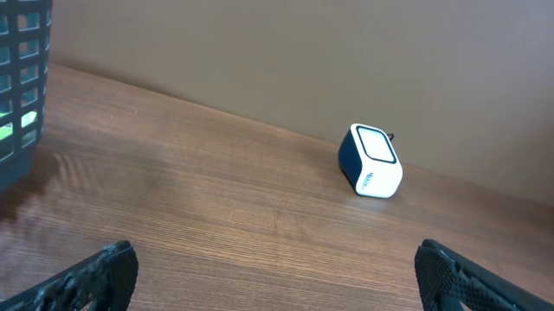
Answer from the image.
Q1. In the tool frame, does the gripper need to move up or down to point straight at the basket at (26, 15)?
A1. up

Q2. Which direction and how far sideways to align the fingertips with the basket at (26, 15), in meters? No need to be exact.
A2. 0.21 left

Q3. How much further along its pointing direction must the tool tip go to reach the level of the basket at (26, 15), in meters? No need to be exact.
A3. 0.19

